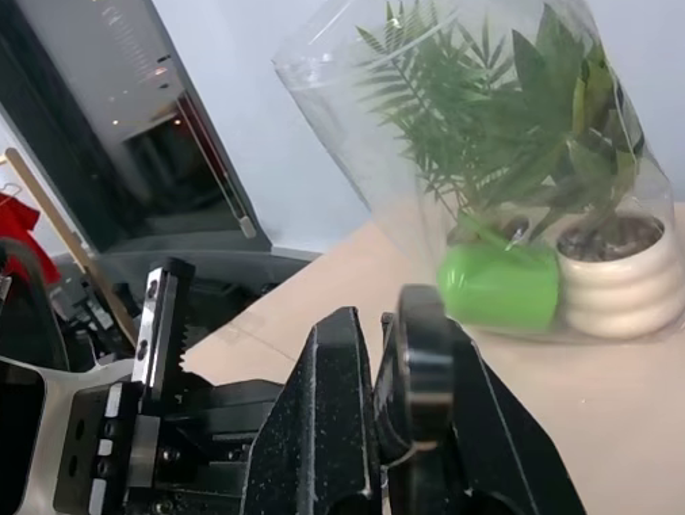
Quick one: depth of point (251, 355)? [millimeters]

Somewhere near 631 mm.

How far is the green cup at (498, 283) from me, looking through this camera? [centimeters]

Maybe 40.6 cm.

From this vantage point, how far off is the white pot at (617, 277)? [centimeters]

Depth: 38.2 cm.

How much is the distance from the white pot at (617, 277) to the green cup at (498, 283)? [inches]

About 3.2 in apart.

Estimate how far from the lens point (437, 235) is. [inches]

Roughly 17.3 in.

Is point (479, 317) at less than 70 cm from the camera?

yes

